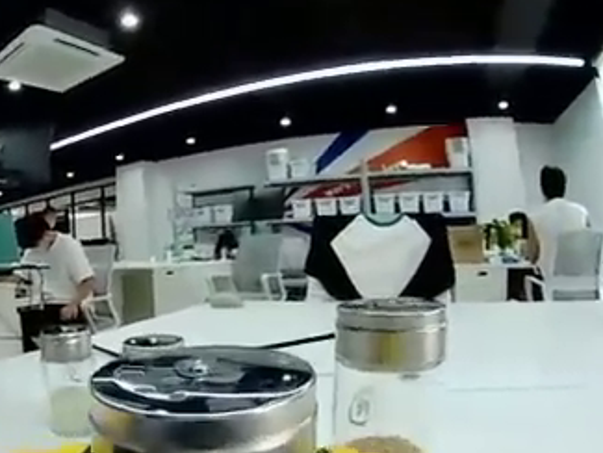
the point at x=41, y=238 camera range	2.05m
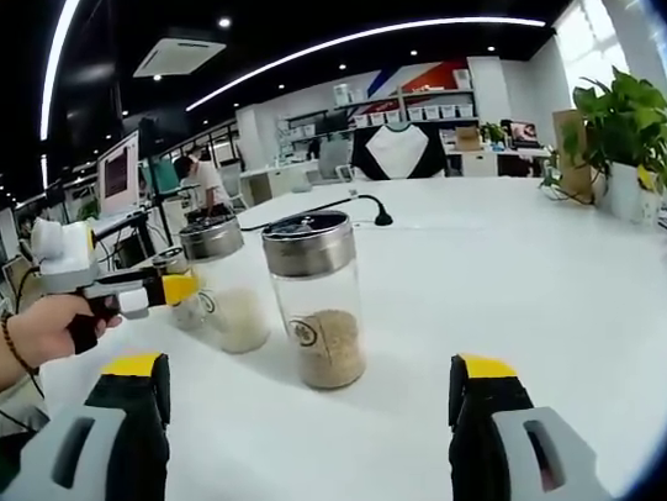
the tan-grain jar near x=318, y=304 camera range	0.15m
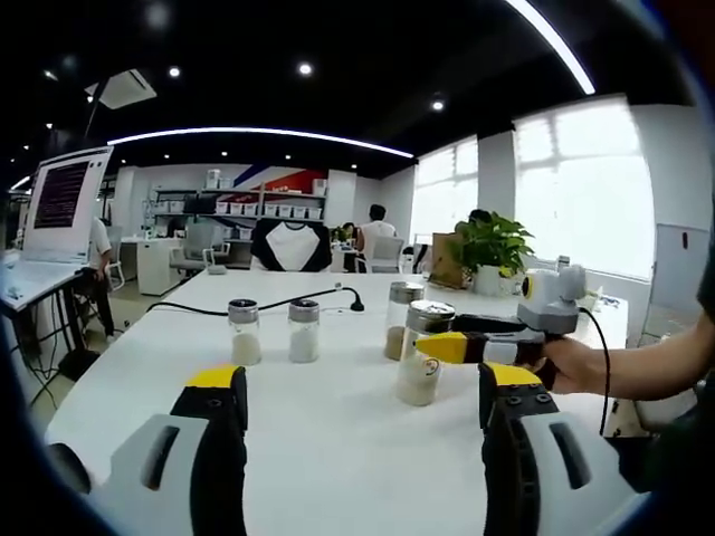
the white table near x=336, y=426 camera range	0.20m
